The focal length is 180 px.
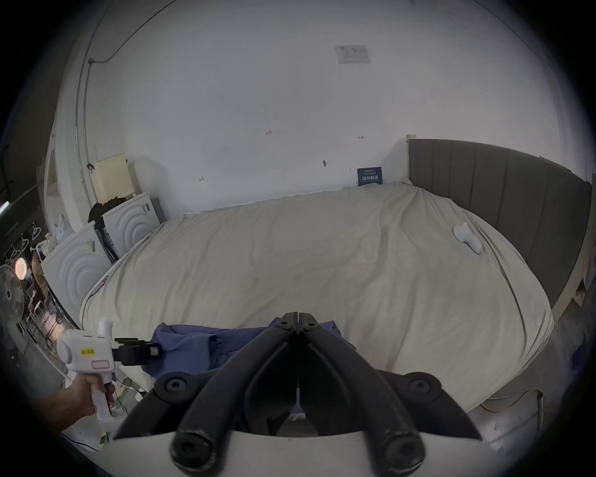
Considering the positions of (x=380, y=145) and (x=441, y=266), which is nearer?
(x=441, y=266)

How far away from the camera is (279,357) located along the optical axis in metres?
0.071

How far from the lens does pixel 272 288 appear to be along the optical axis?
0.414 m

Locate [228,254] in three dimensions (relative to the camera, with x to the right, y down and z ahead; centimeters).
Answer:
(-24.7, 5.5, 59.2)

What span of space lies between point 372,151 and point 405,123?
13.41 inches

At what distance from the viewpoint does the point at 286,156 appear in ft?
3.700

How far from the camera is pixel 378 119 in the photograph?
92.7cm

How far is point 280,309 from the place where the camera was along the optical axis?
1.165ft

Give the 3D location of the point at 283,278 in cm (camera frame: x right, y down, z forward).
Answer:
(-3.6, 10.0, 43.9)

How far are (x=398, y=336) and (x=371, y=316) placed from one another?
0.216ft

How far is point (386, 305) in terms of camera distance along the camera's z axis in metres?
0.306

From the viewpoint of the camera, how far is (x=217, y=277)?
19.14 inches

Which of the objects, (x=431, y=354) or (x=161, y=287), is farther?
(x=161, y=287)

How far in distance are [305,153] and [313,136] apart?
13.1 cm

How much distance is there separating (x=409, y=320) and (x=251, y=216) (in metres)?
0.830

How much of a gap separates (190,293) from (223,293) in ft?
0.370

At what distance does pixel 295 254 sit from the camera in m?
0.518

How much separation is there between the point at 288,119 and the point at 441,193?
1.004 m

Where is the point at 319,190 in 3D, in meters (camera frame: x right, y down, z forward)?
(0.156, -0.346, 1.223)

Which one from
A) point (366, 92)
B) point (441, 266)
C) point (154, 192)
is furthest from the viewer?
point (154, 192)

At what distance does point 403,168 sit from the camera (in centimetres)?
106.0

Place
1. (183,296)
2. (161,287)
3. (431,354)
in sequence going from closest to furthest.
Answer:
(431,354)
(183,296)
(161,287)
